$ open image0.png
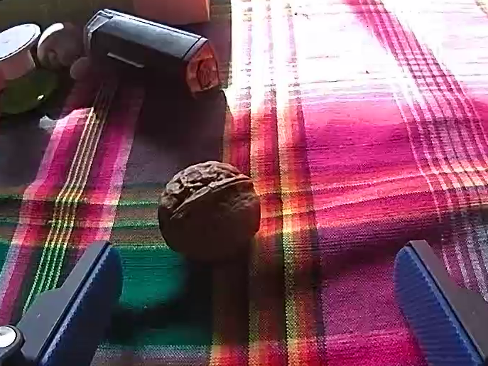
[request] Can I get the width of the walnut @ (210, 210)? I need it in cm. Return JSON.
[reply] {"answer_cm": 2.9}
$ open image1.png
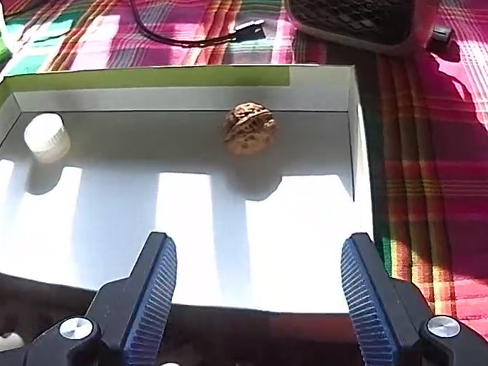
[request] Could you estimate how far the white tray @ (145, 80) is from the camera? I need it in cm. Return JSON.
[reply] {"answer_cm": 26.7}
